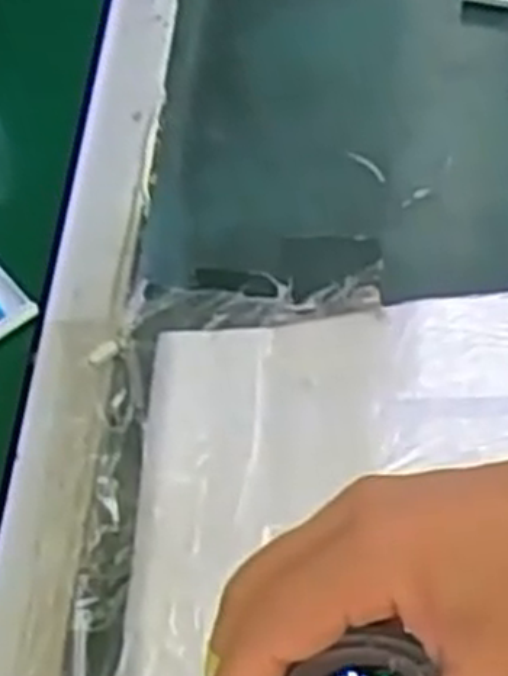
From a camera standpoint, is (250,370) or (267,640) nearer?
(267,640)

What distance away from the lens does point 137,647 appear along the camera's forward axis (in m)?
0.50

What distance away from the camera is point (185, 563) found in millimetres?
513

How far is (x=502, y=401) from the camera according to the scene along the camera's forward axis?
540 mm

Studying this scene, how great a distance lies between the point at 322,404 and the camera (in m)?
0.55

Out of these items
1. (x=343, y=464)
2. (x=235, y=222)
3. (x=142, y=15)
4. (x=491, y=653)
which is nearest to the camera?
(x=491, y=653)

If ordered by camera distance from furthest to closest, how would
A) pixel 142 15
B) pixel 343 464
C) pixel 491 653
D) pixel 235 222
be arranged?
pixel 142 15
pixel 235 222
pixel 343 464
pixel 491 653

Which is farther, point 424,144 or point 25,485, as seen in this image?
point 424,144

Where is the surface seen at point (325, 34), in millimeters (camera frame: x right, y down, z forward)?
(46, -184, 726)

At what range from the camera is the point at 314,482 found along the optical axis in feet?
1.75

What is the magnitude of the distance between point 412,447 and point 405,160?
0.19 metres

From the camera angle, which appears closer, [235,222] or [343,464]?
[343,464]

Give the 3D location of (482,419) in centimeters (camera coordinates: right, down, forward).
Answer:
(11.0, 3.9, 53.8)

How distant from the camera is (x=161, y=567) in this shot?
513 mm

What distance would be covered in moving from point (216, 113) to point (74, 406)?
0.20m

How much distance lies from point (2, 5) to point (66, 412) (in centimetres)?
34.4

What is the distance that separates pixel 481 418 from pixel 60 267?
242mm

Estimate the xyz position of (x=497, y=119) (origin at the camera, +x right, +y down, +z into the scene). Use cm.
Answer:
(14.0, -12.4, 66.1)

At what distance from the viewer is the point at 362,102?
684 mm

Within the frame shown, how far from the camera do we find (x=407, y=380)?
0.55m

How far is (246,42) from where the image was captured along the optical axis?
71.5 cm

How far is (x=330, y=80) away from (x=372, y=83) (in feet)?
0.08

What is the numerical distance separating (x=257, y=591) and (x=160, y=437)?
0.25 meters
